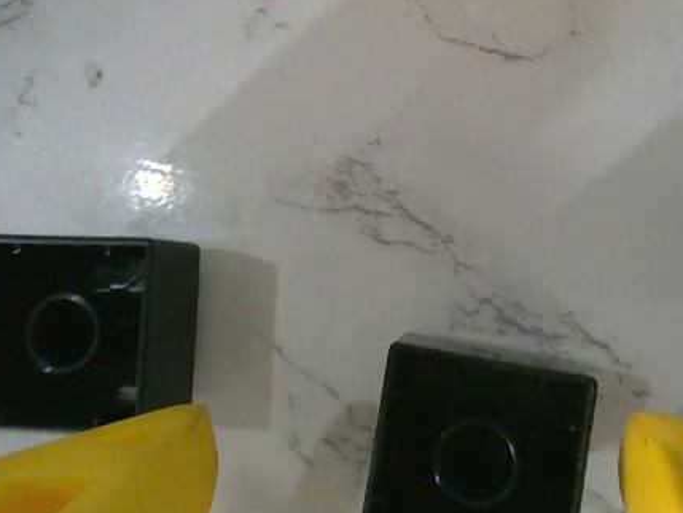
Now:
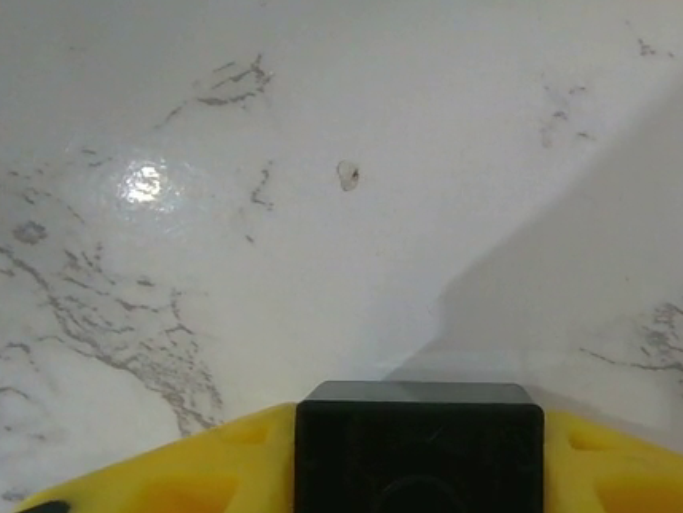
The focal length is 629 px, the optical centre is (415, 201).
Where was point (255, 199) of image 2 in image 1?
[22, 101]
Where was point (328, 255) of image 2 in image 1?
[79, 141]
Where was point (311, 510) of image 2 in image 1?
moved
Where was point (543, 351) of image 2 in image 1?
[248, 203]
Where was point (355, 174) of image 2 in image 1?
[99, 74]
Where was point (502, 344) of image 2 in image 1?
[215, 200]
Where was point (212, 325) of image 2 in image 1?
out of view
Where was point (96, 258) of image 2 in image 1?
out of view
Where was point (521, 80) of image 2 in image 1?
out of view
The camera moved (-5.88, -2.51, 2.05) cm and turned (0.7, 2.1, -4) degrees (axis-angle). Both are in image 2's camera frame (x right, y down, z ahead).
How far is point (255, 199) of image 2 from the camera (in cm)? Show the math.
Same point in image 1: (22, 101)
Lens distortion: small
Without the rotation = (22, 101) rotated by (-0.7, -2.1, 4) degrees = (-2, 78)
Shift in x = -2 - 255 = -257 px
Pixels from centre = -2 - 415 = -417 px
Depth = (focal length * move right - pixels from centre * move ahead) / shift = (629 * (-5.88) - (-417) * 2.05) / (-257) = (-3698.52 - (-854.85)) / (-257) = -2843.67 / (-257) = 11.1 cm
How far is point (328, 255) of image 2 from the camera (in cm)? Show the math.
Same point in image 1: (79, 141)
Lens distortion: small
Without the rotation = (79, 141) rotated by (-0.7, -2.1, 4) degrees = (54, 123)
Shift in x = 54 - 328 = -274 px
Pixels from centre = 54 - 415 = -361 px
Depth = (focal length * move right - pixels from centre * move ahead) / shift = (629 * (-5.88) - (-361) * 2.05) / (-274) = (-3698.52 - (-740.05)) / (-274) = -2958.47 / (-274) = 10.8 cm
